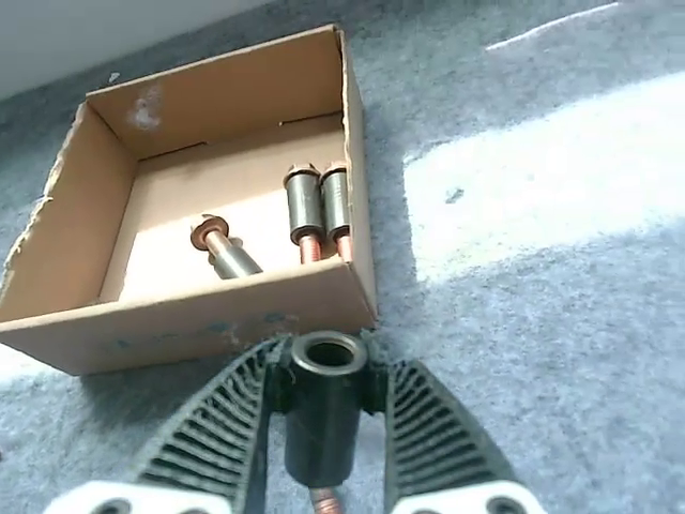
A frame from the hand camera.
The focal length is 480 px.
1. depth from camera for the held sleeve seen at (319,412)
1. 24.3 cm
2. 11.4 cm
2
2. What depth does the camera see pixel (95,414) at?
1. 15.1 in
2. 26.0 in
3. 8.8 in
3
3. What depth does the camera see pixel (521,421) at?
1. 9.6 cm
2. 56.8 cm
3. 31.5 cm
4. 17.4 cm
4
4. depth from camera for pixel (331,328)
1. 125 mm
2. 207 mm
2
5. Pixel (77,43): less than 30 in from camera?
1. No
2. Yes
2
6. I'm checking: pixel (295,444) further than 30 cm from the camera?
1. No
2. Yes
1
